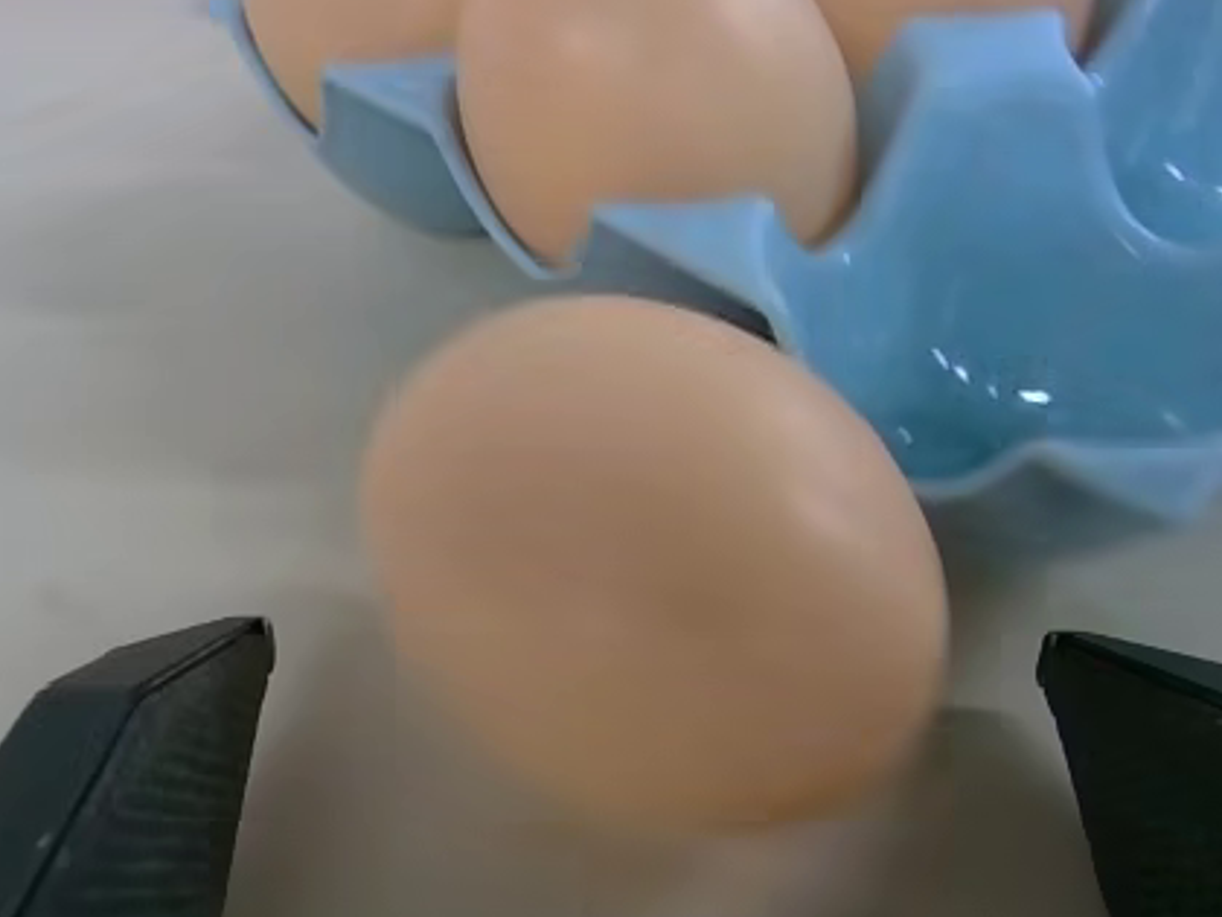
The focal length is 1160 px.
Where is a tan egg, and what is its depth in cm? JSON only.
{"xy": [650, 56], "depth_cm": 11.2}
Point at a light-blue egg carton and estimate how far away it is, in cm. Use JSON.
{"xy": [1109, 275], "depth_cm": 12.3}
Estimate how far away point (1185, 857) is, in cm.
7.7
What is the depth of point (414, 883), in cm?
9.6
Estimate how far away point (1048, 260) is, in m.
0.123
